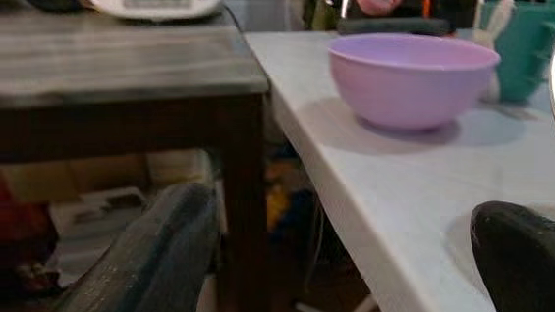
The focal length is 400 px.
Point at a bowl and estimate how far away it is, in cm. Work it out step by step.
Position in the image: (405, 81)
Endpoints: (336, 82), (488, 82)
Apparent size = 488 − 336 = 152 px
True size ≈ 11.9 cm
Depth = focal length × true size ÷ apparent size = 400 × 11.9 ÷ 152 = 31.3 cm
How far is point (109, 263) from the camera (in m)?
0.07
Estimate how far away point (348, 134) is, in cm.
33.5
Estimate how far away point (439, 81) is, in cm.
28.5
